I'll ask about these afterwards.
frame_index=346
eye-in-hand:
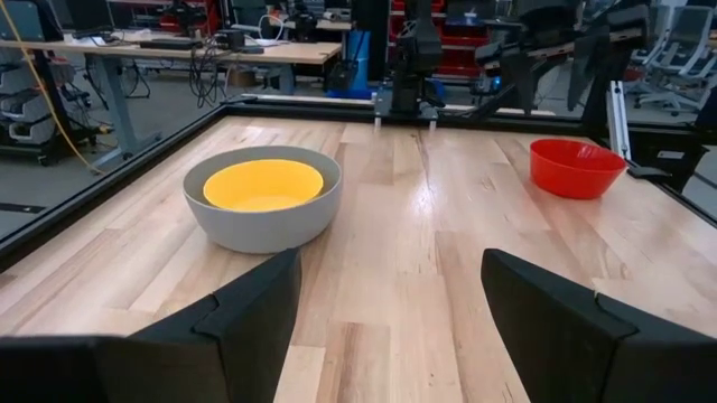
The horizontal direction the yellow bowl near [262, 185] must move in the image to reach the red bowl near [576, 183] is right.
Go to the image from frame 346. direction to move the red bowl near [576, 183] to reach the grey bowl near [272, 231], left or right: left
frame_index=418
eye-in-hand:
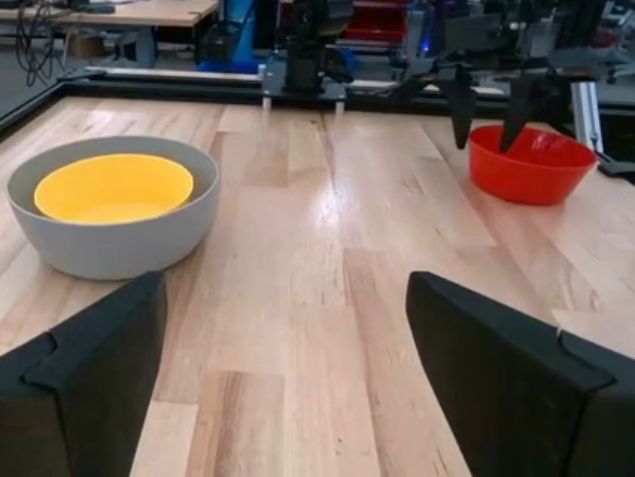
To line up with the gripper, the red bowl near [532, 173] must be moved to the left in this image.
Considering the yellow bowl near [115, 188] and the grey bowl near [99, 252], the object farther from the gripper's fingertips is the yellow bowl.
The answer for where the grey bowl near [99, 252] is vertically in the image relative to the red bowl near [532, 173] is down.
